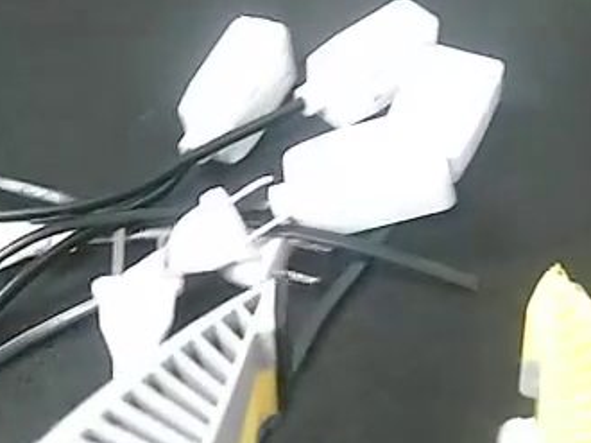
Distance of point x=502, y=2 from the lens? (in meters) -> 0.355 m
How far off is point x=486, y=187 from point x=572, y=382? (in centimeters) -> 19.4 cm
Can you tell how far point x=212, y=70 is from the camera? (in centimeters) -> 29.4 cm
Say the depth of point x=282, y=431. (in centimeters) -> 23.8 cm
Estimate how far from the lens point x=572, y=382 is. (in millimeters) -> 101 mm
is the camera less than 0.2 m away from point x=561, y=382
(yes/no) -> Yes
